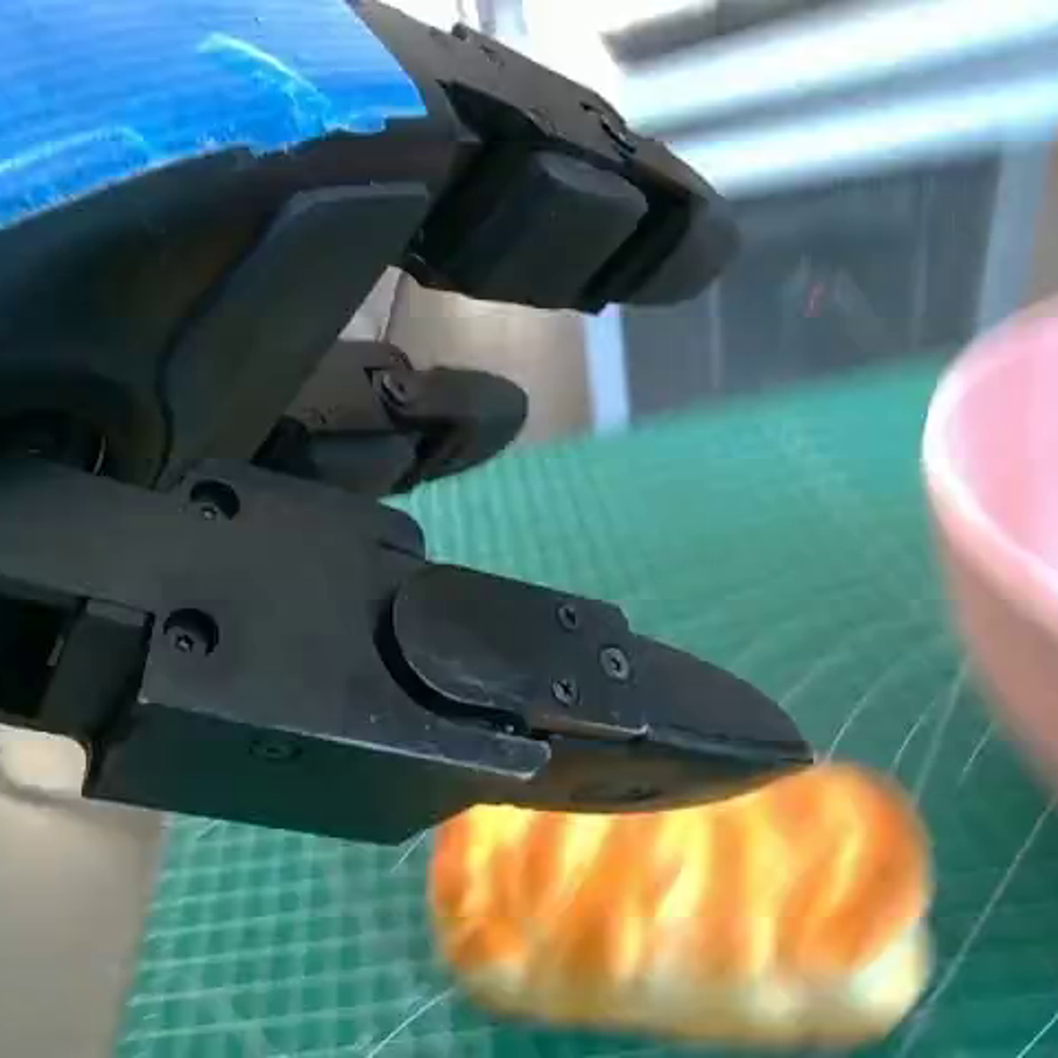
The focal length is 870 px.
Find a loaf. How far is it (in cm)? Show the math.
Position in the image: (684, 904)
Edge pixels: (430, 905), (931, 905)
Size in pixels = 931 - 430 = 501 px
Real size ~ 10.7 cm
Depth = focal length * real size / size in pixels = 870 * 10.7 / 501 = 18.6 cm
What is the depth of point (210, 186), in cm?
5.9
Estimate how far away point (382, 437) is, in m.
0.14
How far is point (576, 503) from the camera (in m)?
0.37
